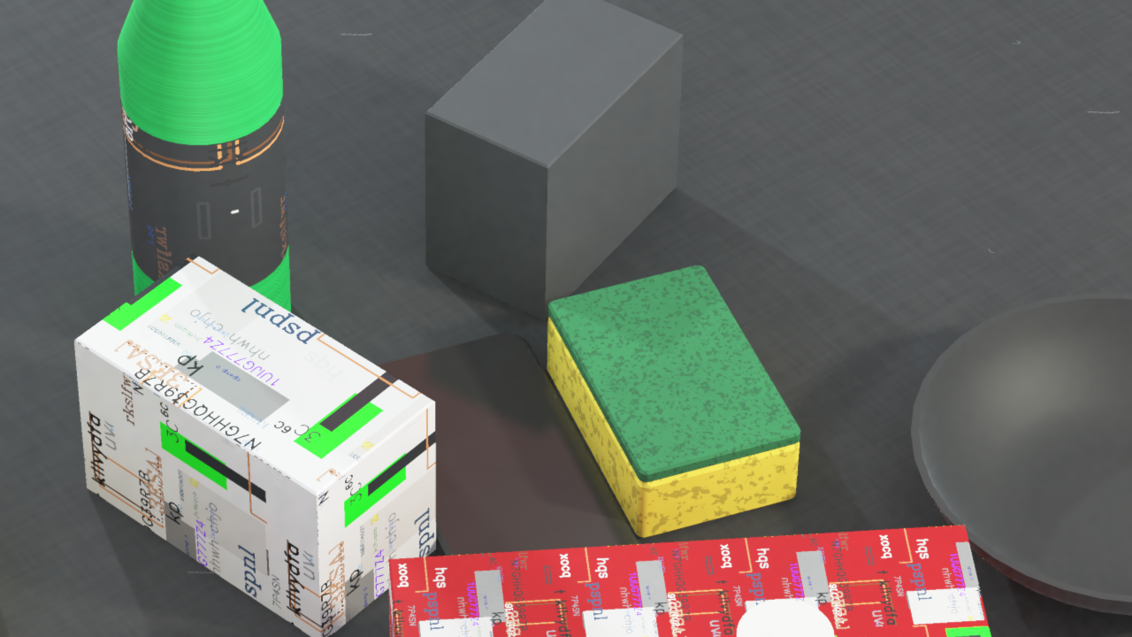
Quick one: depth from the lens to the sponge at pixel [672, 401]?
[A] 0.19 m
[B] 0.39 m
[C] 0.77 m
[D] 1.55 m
D

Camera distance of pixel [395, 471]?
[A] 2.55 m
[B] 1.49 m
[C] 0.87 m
B

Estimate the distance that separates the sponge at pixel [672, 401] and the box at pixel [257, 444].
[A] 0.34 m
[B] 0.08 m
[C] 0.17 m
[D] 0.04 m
C

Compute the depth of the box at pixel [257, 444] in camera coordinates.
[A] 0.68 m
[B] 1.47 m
B

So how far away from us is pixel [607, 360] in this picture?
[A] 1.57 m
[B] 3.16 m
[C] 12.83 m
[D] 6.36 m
A

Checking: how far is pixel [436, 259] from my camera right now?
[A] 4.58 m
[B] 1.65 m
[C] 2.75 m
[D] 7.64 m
B

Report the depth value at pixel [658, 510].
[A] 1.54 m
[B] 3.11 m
A

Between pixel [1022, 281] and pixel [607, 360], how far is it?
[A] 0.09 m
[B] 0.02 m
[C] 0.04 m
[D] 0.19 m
D

